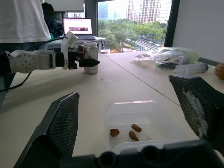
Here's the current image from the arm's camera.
Operator: Which lies at a shorter distance from the camera: the point at (170, 60) or the point at (46, 56)?
Robot: The point at (46, 56).
Operator: What's the z-distance of the point at (40, 68) from the camera (mm)?
Robot: Approximately 389mm.
Operator: How far is the white shirt near (24, 21) located from the point at (170, 60) (mm)?
Robot: Approximately 894mm.
Operator: Quick check: how far is the point at (151, 95) from the point at (42, 121) (mm)?
Robot: Approximately 368mm.
Operator: Estimate depth: the white shirt near (24, 21). Answer in mm.
Robot: Approximately 856mm.
Operator: How far is the point at (215, 75) from me, looking through this camera (mm)?
Robot: Approximately 525mm.
